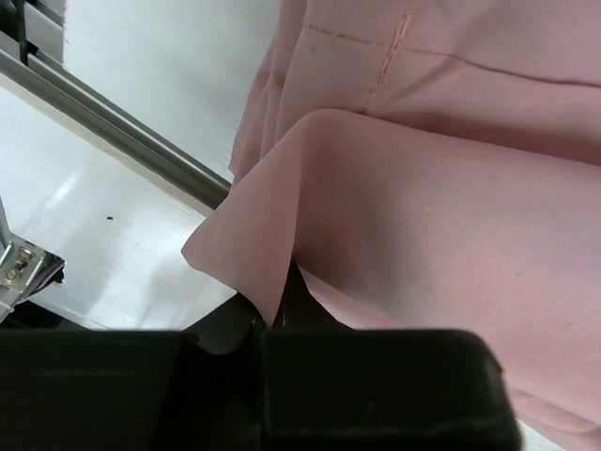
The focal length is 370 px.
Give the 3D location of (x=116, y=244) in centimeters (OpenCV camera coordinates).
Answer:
(-12.9, 1.1, 26.7)

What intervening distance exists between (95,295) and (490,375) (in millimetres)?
468

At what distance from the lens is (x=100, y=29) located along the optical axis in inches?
4.97

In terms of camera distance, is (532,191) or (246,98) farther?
(246,98)

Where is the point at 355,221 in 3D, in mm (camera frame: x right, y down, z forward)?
(19, -2, 115)

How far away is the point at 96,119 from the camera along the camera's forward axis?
17.2 centimetres

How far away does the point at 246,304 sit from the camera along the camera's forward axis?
0.319 feet

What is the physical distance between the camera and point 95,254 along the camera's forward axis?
0.30 metres

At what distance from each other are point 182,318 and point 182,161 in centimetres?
24.3

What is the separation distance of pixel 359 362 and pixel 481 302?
0.318ft

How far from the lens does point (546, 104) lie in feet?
0.30

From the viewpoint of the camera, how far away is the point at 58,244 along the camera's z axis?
0.31 meters

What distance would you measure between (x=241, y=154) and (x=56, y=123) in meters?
0.10

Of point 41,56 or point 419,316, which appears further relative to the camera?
point 41,56

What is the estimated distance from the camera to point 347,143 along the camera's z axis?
105 millimetres

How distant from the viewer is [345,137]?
104mm

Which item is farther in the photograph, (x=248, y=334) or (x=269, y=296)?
(x=269, y=296)
